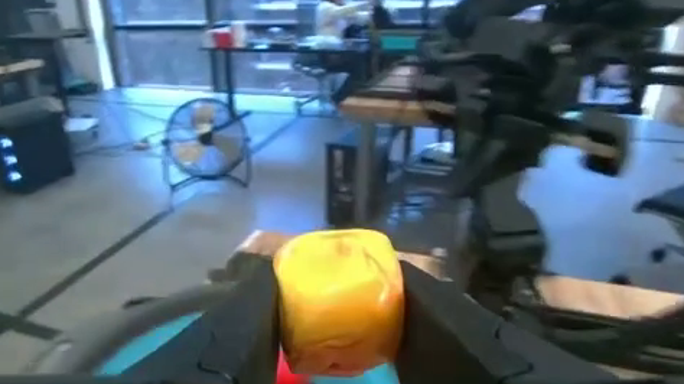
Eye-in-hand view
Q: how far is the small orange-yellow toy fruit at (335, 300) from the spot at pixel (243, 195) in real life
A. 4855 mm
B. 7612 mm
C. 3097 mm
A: C. 3097 mm
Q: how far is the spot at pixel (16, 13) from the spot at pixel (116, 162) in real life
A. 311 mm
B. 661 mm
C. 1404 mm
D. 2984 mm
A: C. 1404 mm
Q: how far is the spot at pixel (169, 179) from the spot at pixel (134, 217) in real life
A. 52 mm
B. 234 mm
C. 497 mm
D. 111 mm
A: C. 497 mm
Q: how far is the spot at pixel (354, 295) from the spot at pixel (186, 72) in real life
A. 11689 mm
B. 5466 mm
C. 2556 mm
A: B. 5466 mm
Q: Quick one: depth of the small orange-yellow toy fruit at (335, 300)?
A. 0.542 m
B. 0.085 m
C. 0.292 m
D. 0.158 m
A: B. 0.085 m
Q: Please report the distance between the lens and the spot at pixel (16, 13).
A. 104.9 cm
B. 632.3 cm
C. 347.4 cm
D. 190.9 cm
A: C. 347.4 cm
